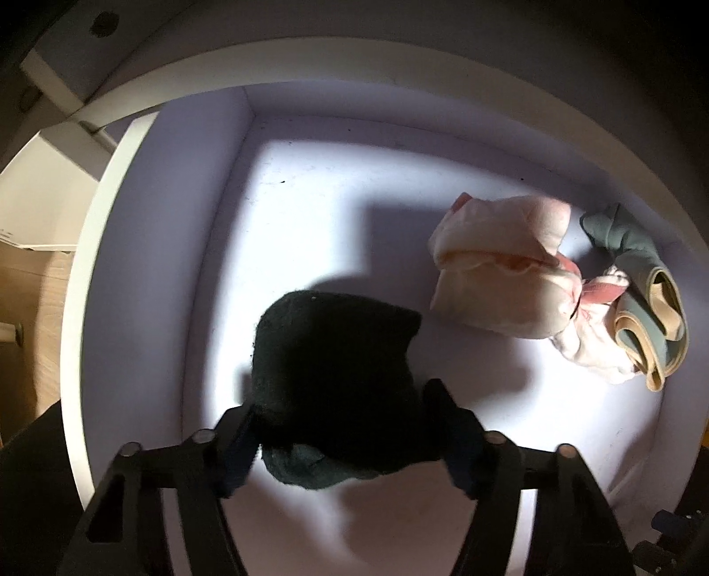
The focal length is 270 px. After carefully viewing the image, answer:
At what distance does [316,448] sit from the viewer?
0.08 m

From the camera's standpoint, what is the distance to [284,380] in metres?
0.09

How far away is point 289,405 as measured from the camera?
0.283 ft

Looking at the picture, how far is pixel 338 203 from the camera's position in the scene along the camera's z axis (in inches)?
5.90

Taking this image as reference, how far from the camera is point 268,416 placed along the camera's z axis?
0.09 metres
